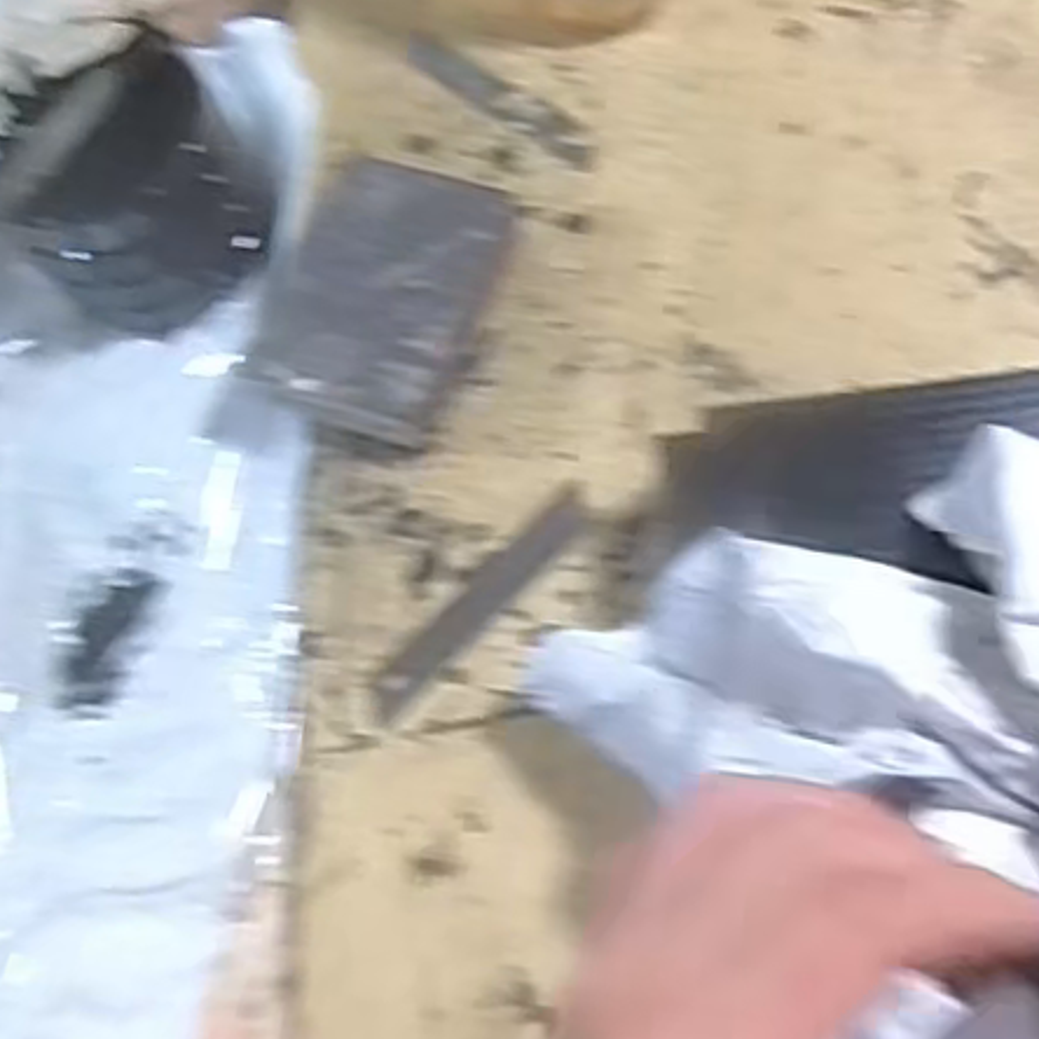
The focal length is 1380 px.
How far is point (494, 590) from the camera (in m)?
0.462
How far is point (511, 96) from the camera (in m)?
0.563
